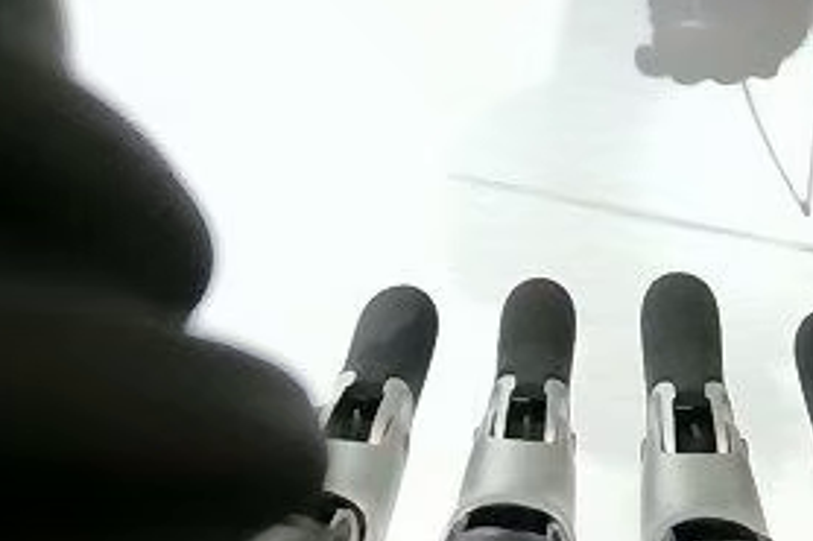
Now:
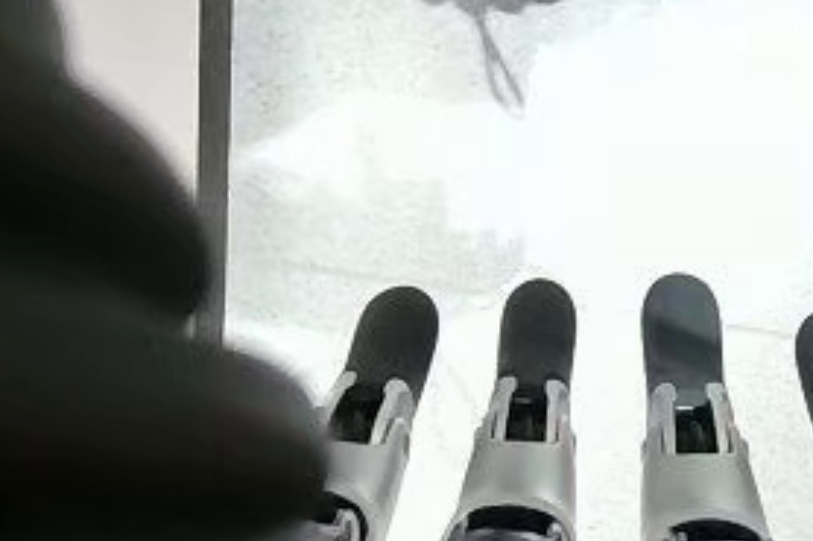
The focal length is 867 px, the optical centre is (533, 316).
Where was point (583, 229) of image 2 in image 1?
[402, 102]
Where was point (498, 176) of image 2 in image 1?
[326, 48]
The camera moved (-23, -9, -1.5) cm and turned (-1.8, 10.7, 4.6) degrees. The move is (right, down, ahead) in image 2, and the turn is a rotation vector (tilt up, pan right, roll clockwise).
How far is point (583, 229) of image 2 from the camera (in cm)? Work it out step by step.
Same point in image 1: (402, 102)
Lens distortion: small
Without the rotation = (402, 102) rotated by (1.8, -10.7, -4.6) degrees = (208, 80)
Parallax in x = 208 - 583 = -375 px
Pixels from centre = 208 - 533 = -325 px
Depth = (focal length * move right - pixels from centre * move ahead) / parallax = (867 * (-23) - (-325) * (-1.5)) / (-375) = (-19941 - 487.5) / (-375) = -20428.5 / (-375) = 54.5 cm
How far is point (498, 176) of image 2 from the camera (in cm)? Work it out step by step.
Same point in image 1: (326, 48)
Lens distortion: small
Without the rotation = (326, 48) rotated by (1.8, -10.7, -4.6) degrees = (117, 24)
Parallax in x = 117 - 498 = -381 px
Pixels from centre = 117 - 533 = -416 px
Depth = (focal length * move right - pixels from centre * move ahead) / parallax = (867 * (-23) - (-416) * (-1.5)) / (-381) = (-19941 - 624) / (-381) = -20565 / (-381) = 54.0 cm
